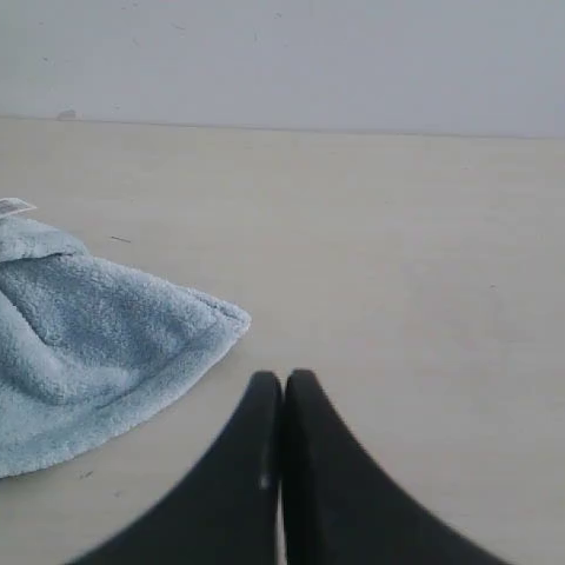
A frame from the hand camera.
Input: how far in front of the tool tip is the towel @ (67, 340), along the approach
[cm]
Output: 19.2cm
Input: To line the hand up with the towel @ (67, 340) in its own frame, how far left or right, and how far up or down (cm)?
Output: 12.2cm left, 8.6cm down
